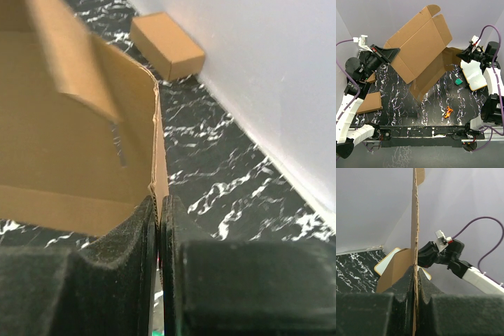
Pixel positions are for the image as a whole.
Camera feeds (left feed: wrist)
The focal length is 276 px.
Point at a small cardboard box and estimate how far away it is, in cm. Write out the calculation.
Location: (166, 46)
Endpoints: (148, 60), (184, 30)
Size in the image = √((184 − 148)² + (60 − 30)²) = 47 px
True size ≈ 11.4 cm
Depth = focal length × true size ÷ size in the image = 276 × 11.4 ÷ 47 = 66.9 cm
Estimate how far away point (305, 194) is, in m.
0.517
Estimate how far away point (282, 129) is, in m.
0.534
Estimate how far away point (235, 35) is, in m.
0.539
